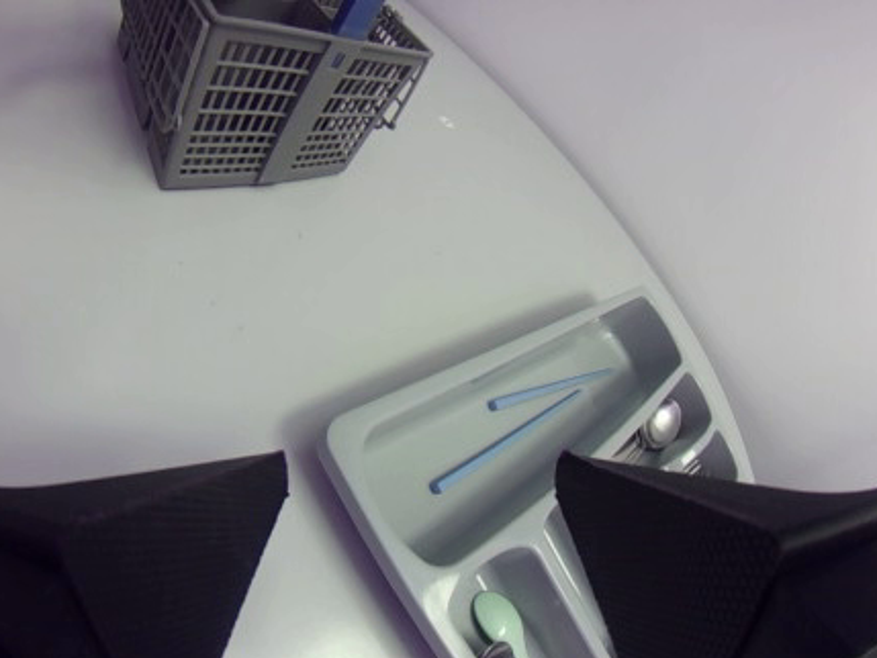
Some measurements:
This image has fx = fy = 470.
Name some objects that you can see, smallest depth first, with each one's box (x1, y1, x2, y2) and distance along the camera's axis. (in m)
- gray plastic cutlery basket: [119, 0, 431, 188], 0.195 m
- metal spoon: [624, 398, 683, 464], 0.384 m

